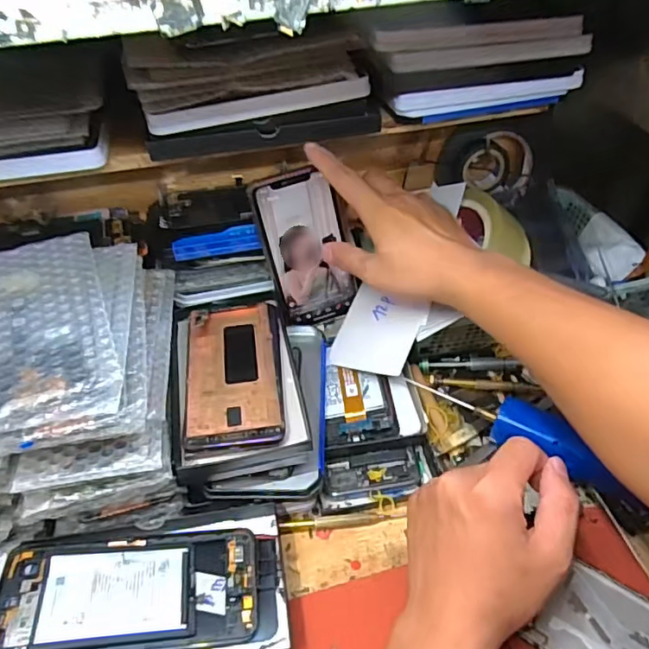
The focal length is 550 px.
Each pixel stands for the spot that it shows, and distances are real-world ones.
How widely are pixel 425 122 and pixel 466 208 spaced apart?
3.61 inches

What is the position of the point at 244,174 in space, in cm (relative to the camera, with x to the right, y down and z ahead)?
(-7.8, -14.6, 54.0)

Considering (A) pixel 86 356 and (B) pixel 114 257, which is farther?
(B) pixel 114 257

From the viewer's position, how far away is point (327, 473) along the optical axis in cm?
45.9

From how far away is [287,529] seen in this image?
0.430 m

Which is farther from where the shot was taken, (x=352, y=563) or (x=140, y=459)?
(x=352, y=563)

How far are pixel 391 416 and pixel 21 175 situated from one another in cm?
35.1

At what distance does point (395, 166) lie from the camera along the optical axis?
0.584 meters

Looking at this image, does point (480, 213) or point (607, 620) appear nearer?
point (607, 620)

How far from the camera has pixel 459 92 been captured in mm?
484

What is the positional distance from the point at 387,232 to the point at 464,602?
0.256 m

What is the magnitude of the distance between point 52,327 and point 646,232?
794 mm

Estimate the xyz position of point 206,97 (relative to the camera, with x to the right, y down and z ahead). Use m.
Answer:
(-0.089, -0.171, 0.417)

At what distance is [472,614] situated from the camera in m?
0.303

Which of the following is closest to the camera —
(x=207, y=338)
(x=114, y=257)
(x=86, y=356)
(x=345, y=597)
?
(x=86, y=356)

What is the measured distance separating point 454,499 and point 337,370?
204 mm

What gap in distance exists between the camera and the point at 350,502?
44.7 centimetres

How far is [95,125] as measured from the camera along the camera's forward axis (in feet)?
1.413

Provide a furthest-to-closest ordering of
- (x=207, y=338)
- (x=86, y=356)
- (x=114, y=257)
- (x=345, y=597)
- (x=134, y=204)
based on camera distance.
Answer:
(x=134, y=204) → (x=207, y=338) → (x=114, y=257) → (x=345, y=597) → (x=86, y=356)

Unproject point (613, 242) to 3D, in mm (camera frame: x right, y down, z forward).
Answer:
(298, -85, 564)

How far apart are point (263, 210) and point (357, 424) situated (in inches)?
7.84

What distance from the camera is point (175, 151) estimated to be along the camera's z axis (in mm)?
447

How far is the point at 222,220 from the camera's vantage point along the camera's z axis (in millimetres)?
499
